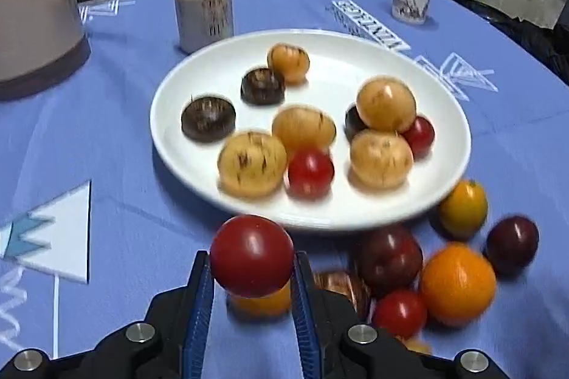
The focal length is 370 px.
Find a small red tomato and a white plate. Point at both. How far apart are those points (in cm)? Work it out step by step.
Small red tomato: pixel (309, 169), depth ≈ 23.9 cm
White plate: pixel (343, 62), depth ≈ 37.4 cm
Gap in the image plane ≈ 12.6 cm
Depth gap = 37.4 − 23.9 = 13.5 cm
Total distance = √(gap in the image plane² + depth gap²) = √(12.6² + 13.5²) = 18.5 cm
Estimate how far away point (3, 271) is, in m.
0.218
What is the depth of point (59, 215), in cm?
25.6
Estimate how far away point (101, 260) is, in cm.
22.8
